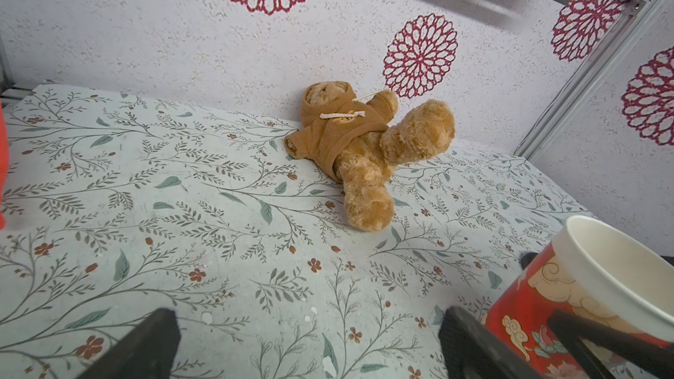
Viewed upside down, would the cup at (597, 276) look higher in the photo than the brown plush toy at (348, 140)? Yes.
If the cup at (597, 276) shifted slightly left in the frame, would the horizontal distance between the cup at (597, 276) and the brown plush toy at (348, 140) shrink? Yes.
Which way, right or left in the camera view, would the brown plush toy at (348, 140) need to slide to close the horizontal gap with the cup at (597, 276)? Right.
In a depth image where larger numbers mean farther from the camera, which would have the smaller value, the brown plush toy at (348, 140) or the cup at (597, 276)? The cup.
